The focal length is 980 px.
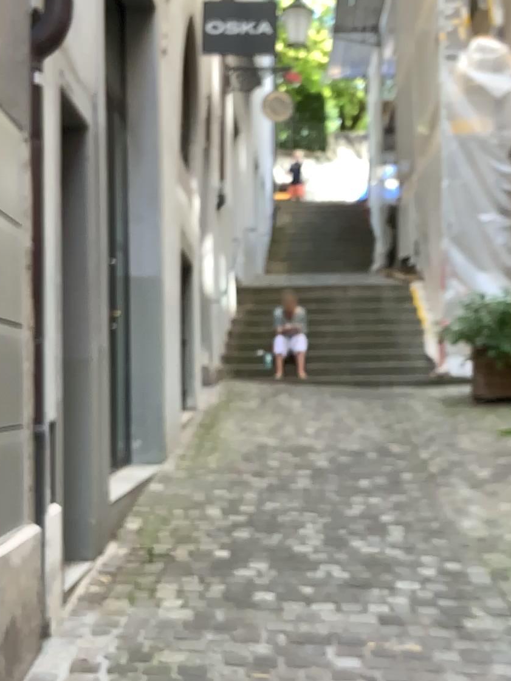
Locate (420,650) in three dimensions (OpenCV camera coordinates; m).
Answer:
(0.55, 1.04, 3.26)

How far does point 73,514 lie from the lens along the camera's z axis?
4001 millimetres

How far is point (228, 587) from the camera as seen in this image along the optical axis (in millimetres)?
3935

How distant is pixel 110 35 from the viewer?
4.87 metres

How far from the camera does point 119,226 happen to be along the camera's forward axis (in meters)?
4.87

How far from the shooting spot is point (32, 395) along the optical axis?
330cm

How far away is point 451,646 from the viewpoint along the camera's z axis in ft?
10.8

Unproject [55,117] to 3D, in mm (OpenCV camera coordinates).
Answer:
(-715, -798, 3566)

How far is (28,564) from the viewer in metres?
3.12

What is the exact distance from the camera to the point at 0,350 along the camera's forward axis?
9.73 feet

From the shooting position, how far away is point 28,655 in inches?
120
